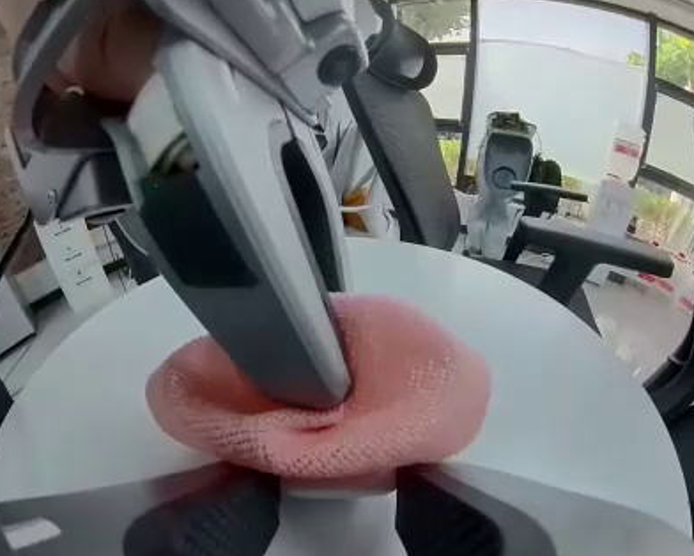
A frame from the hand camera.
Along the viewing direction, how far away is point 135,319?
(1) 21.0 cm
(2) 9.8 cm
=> 1
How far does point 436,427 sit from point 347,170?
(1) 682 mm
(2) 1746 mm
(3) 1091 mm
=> 3
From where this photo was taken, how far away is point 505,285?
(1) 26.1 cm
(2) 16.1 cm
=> 1
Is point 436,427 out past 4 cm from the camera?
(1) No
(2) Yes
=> 2
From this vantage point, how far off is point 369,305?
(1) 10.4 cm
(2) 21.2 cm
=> 1
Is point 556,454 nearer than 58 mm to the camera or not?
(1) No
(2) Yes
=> 1
